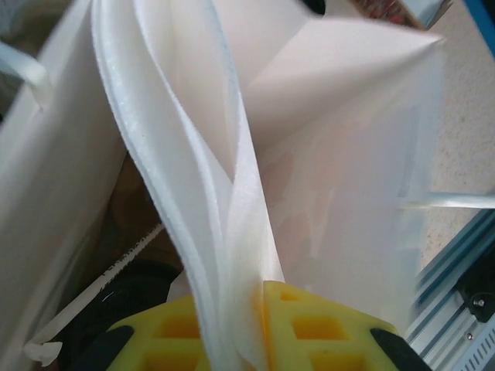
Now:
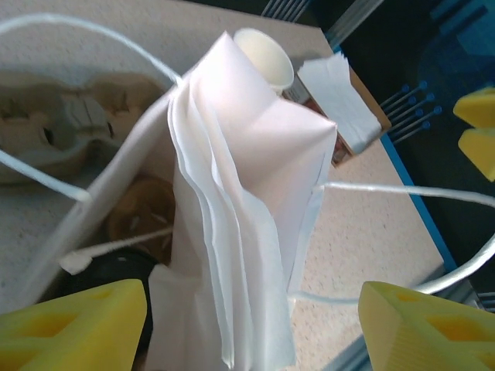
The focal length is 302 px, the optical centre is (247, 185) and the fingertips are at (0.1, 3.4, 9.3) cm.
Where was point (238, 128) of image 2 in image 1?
[245, 77]
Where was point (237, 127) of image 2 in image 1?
[244, 76]
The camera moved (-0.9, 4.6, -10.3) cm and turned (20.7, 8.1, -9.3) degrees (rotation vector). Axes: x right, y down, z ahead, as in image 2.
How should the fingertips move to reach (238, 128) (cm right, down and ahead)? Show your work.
In image 1: (245, 77)
Lens distortion: small
Without the rotation = (245, 77) rotated by (-20.7, -8.1, 9.3) degrees = (211, 187)
Shift in y = 187 - 128 = 59 px
Pixels from centre = 187 - 185 = 2 px
Depth = (focal length * move down - pixels from centre * move ahead) / shift = (302 * 4.6 - 2 * (-10.3)) / 59 = (1389.2 - (-20.6)) / 59 = 1409.8 / 59 = 23.9 cm
Right of the camera = (x - centre x) * depth / focal length = (238 - 247) * 23.9 / 302 = -0.7 cm
Down from the camera = (y - centre y) * depth / focal length = (128 - 185) * 23.9 / 302 = -4.5 cm
From the fingertips = (right, down, depth) - fingertips = (-0.7, -4.5, 23.9) - (0.1, 3.4, 9.3) = (-0.8, -7.9, 14.6) cm
If I closed now, would that point be between the fingertips? no
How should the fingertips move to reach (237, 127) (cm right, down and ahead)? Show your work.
In image 1: (244, 76)
Lens distortion: small
Without the rotation = (244, 76) rotated by (-20.7, -8.1, 9.3) degrees = (210, 186)
Shift in y = 186 - 127 = 59 px
Pixels from centre = 186 - 185 = 1 px
Depth = (focal length * move down - pixels from centre * move ahead) / shift = (302 * 4.6 - 1 * (-10.3)) / 59 = (1389.2 - (-10.3)) / 59 = 1399.5 / 59 = 23.7 cm
Right of the camera = (x - centre x) * depth / focal length = (237 - 247) * 23.7 / 302 = -0.8 cm
Down from the camera = (y - centre y) * depth / focal length = (127 - 185) * 23.7 / 302 = -4.6 cm
From the fingertips = (right, down, depth) - fingertips = (-0.8, -4.6, 23.7) - (0.1, 3.4, 9.3) = (-0.9, -8.0, 14.4) cm
If I closed now, would that point be between the fingertips? no
